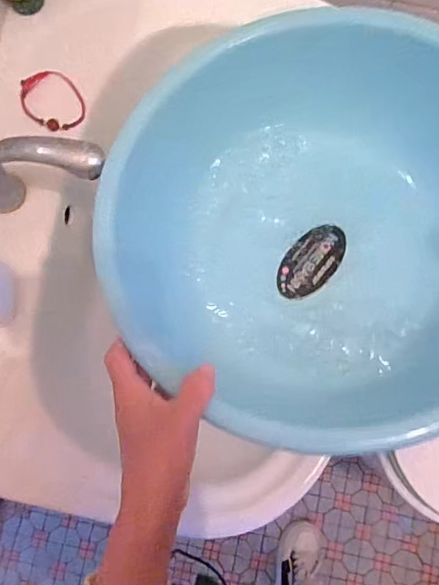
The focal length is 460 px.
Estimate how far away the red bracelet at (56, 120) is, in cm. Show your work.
Endpoints: (19, 101), (85, 101)
Actual span: about 6.8 cm
Span in pixels = 85 - 19 = 66 px
Depth = focal length * actual span / span in pixels = 460 * 6.8 / 66 = 47.4 cm
